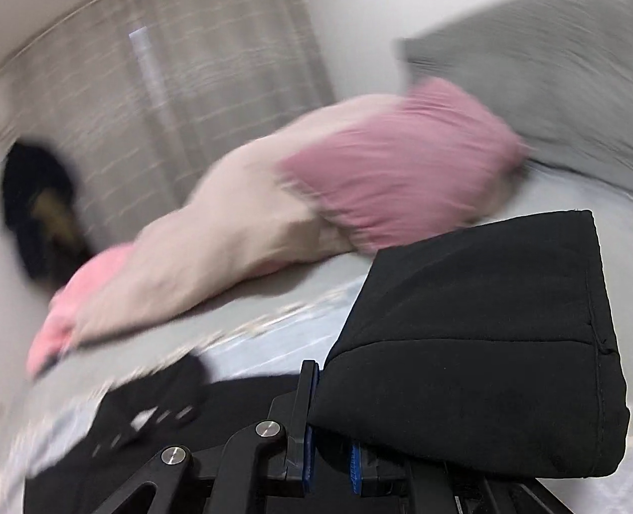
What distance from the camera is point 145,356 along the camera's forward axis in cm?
59.3

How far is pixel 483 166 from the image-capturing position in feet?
2.283

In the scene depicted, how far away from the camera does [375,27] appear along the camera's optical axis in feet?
4.927

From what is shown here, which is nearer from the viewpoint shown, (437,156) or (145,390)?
(145,390)

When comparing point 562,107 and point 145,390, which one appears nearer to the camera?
point 145,390

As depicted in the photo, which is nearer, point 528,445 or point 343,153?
point 528,445

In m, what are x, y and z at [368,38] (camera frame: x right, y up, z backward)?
(0.307, 1.429, -1.621)

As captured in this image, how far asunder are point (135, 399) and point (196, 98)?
2080 millimetres

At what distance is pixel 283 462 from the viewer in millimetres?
64

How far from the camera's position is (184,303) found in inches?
27.86

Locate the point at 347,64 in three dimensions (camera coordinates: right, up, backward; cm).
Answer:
(21.1, 144.9, -199.3)

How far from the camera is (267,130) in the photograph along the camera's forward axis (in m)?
2.139

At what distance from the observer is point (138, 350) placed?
2.053 feet

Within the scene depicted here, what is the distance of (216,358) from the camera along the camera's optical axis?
0.519 meters

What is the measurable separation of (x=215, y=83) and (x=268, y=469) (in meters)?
2.380

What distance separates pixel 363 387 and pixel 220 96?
7.677 ft

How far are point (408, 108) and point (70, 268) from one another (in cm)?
213.3

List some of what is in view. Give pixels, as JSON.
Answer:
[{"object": "grey pillow", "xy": [582, 87]}]
